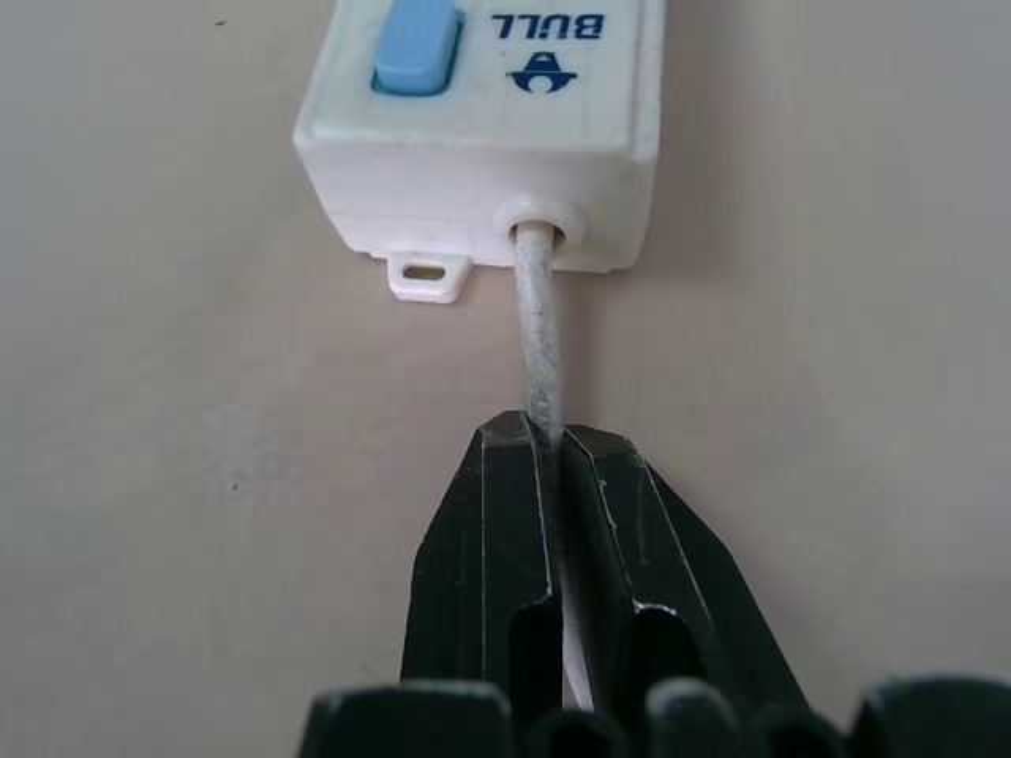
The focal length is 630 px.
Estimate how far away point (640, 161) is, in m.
0.102
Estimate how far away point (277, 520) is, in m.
0.112
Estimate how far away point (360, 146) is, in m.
0.107
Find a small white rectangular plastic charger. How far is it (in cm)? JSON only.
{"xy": [465, 119], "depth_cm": 9.8}
